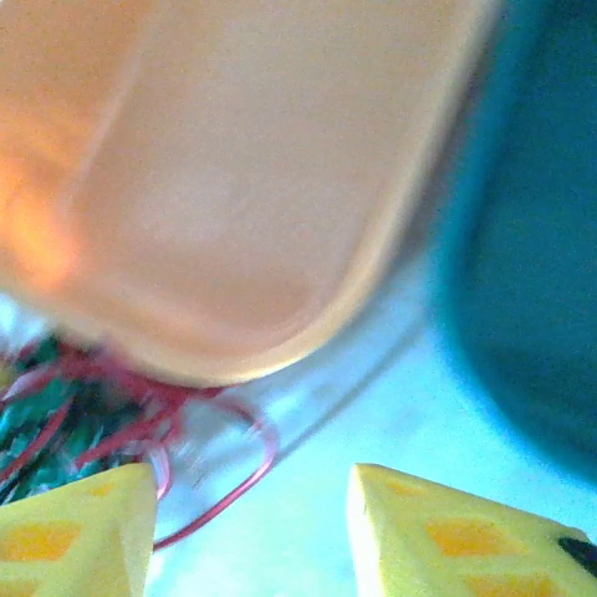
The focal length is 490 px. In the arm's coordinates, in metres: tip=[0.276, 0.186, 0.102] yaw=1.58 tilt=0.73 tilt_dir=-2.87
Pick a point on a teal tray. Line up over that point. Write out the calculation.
Teal tray: pixel (560, 224)
Where the gripper would land: (306, 459)
Error right in the image ≈ 0.097 m
Error up in the image ≈ 0.083 m
Image right, in the arm's axes = (cos(yaw), sin(yaw)) = (cos(1.58), sin(1.58)) = (-0.009, 1.000)
Image up, in the arm's axes = (-sin(yaw), cos(yaw)) = (-1.000, -0.009)
Move = error right * image right + error up * image up = 0.097 * (-0.009, 1.000) + 0.083 * (-1.000, -0.009) = (-0.084, 0.096) m
Target = tip + move = (0.276, 0.186) + (-0.084, 0.096) = (0.192, 0.282) m
Distance to move = sqrt((-0.084)^2 + 0.096^2) = 0.128 m
Lined up before moving (within 0.02 m)? 0.128 >= 0.02, so no
